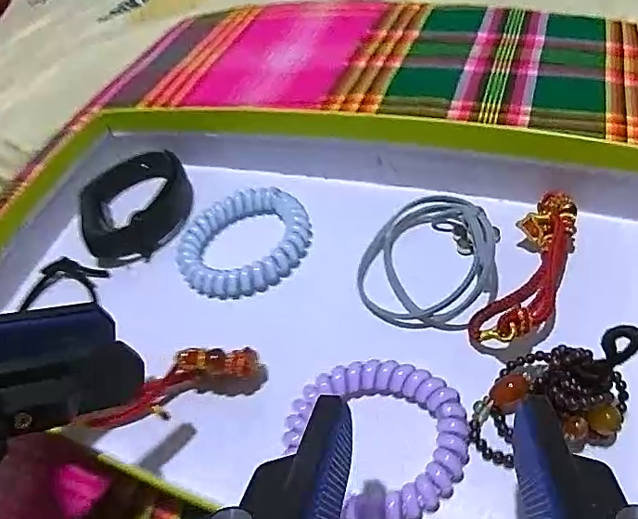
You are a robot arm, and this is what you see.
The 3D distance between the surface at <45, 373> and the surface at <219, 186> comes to 14.6 centimetres.
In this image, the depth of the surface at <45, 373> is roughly 13.2 centimetres.
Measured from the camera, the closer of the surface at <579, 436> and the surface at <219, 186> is the surface at <579, 436>.
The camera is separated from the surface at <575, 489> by 8.2 centimetres.
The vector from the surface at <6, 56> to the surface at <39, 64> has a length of 14.4 centimetres.
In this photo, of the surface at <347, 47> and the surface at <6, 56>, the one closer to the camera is the surface at <347, 47>.
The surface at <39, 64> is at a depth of 64.6 centimetres.
